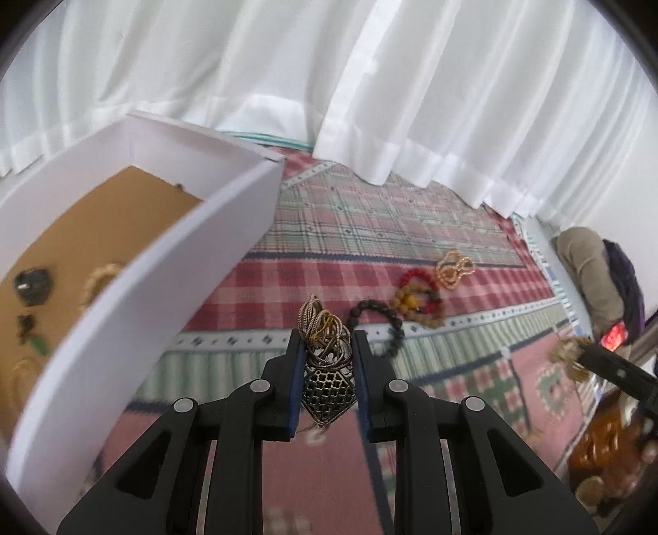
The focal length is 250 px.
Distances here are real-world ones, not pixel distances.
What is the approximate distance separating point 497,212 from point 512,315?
38.7cm

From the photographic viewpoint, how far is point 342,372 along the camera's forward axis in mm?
106

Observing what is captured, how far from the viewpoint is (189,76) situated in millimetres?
300

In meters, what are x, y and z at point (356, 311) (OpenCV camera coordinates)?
(0.031, 0.041, 0.258)

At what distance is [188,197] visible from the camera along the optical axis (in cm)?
29.9

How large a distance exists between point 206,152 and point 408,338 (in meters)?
0.317

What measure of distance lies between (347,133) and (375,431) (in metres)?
0.468

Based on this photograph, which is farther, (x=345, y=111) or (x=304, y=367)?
(x=345, y=111)

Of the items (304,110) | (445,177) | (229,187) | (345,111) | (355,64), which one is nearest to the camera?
(229,187)

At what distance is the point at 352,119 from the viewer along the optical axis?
0.399 metres

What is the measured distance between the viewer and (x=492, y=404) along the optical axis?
0.230 metres

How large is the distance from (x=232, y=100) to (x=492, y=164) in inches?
22.79

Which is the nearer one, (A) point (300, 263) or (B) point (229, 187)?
(B) point (229, 187)

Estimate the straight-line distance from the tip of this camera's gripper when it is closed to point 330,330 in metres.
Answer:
0.017

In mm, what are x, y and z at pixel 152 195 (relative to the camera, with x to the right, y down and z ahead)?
(-247, -108, 283)

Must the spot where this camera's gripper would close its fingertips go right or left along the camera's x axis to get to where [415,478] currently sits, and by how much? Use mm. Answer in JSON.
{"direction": "right", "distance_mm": 20}

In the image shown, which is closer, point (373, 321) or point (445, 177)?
point (373, 321)

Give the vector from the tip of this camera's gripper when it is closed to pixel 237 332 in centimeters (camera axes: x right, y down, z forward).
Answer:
(-8.2, 2.0, 8.6)

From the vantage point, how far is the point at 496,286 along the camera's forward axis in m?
0.373

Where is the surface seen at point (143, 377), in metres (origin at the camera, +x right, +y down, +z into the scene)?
(-0.155, 0.089, 0.157)

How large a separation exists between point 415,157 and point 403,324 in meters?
0.368

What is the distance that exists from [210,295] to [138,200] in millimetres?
198

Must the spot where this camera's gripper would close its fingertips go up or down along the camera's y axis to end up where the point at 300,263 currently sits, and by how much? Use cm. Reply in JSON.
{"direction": "up", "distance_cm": 4.4}

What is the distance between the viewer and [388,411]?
2.71 inches

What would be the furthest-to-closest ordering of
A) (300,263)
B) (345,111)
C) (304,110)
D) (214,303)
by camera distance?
(304,110) > (345,111) > (300,263) > (214,303)

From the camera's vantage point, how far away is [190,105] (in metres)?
0.359

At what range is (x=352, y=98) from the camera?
0.370 meters
